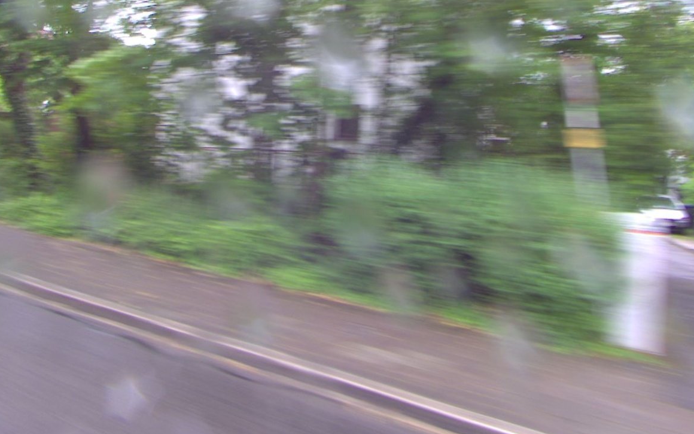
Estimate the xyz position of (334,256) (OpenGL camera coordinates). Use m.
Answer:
(-0.20, -0.55, -8.71)

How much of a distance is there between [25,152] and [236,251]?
350 inches

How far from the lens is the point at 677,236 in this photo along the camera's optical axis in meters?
23.3

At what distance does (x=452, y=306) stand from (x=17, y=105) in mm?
11953

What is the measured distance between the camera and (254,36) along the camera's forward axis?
24.6ft

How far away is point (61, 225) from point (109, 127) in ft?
20.5

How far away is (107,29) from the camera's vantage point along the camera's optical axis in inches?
479

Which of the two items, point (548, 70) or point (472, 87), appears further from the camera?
point (472, 87)

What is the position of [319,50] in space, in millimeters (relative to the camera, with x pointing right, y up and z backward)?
(-397, 2316, -8427)

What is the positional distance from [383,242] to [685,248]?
55.9ft

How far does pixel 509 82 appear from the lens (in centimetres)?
820

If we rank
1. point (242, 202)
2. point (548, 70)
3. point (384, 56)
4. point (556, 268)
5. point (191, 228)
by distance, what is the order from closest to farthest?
point (556, 268), point (548, 70), point (384, 56), point (191, 228), point (242, 202)

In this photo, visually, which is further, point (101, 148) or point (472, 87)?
point (101, 148)

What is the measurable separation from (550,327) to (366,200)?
2.35m

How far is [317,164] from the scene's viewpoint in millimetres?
10186

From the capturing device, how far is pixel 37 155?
14169mm

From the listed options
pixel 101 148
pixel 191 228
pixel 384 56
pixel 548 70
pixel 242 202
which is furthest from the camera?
pixel 101 148

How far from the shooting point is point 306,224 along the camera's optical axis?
390 inches

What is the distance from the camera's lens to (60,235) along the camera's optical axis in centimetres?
935

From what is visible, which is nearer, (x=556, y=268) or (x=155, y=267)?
(x=556, y=268)

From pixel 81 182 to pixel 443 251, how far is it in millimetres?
9442

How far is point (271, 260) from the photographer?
8309 mm

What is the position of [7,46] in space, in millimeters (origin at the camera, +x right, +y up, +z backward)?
(-5102, 2454, -8369)
